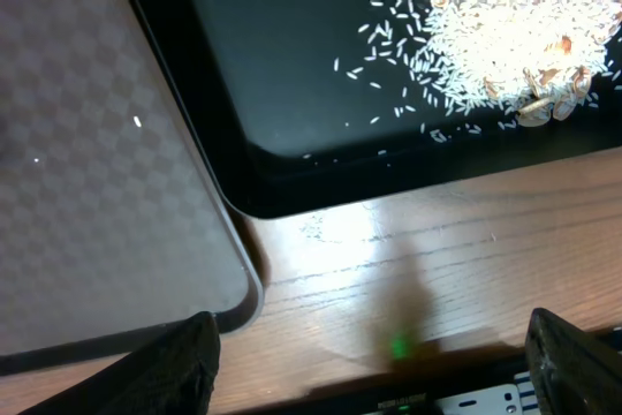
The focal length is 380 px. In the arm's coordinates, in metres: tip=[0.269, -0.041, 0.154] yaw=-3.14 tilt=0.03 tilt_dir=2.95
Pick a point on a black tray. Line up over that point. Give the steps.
Black tray: at (347, 173)
Where the gripper would land: (358, 151)
Gap right in the image: about -0.008 m
Gap up in the image: about -0.013 m
Image right, in the arm's axes = (cos(yaw), sin(yaw)) = (cos(-3.14), sin(-3.14)) = (-1.000, -0.002)
Image up, in the arm's axes = (-sin(yaw), cos(yaw)) = (0.002, -1.000)
Move = gap right * image right + gap up * image up = -0.008 * (-1.000, -0.002) + (-0.013) * (0.002, -1.000) = (0.008, 0.013) m
New position = tip + move = (0.269, -0.041) + (0.008, 0.013) = (0.277, -0.028) m
Length of the move = sqrt(0.008^2 + 0.013^2) = 0.015 m
Lined up before moving (within 0.02 m)? 0.015 < 0.02, so yes
